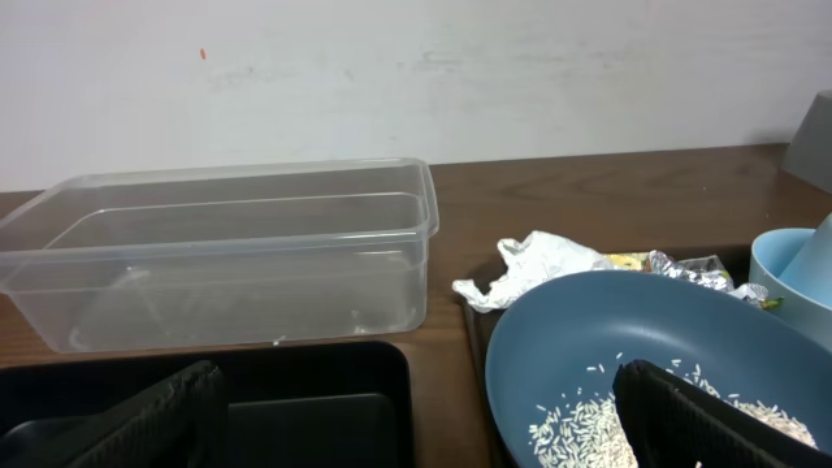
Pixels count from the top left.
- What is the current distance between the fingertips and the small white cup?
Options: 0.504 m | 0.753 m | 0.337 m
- 0.337 m
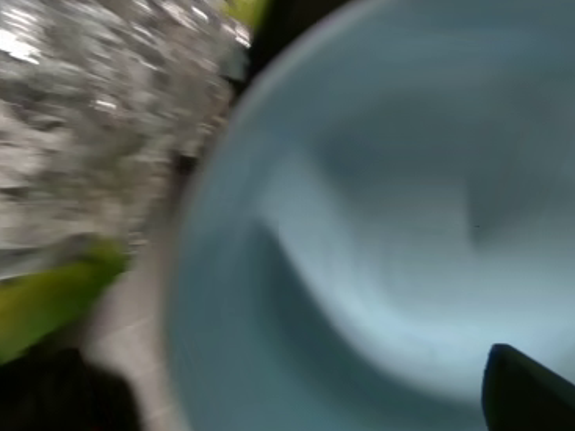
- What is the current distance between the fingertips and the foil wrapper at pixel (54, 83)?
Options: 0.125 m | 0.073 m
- 0.073 m
